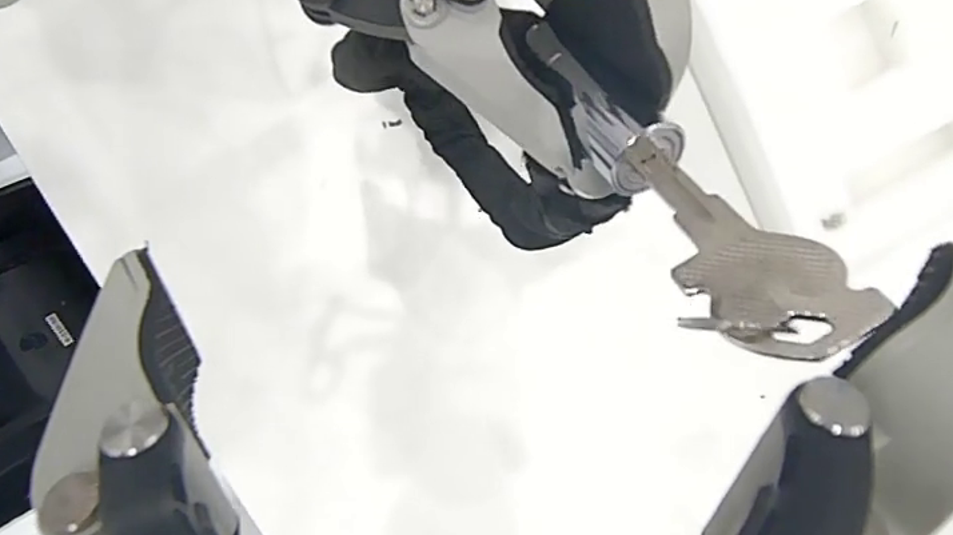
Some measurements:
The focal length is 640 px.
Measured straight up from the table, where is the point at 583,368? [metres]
It's 0.000 meters up.

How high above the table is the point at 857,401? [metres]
Its height is 0.345 meters.

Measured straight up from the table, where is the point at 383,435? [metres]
It's 0.000 meters up.

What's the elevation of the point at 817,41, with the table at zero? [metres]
Its height is 0.031 meters.

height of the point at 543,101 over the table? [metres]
Its height is 0.271 meters.

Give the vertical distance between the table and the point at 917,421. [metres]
Its height is 0.346 meters.

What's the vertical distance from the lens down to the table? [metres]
The camera is at 0.413 meters.

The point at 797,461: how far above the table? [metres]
Its height is 0.346 meters.

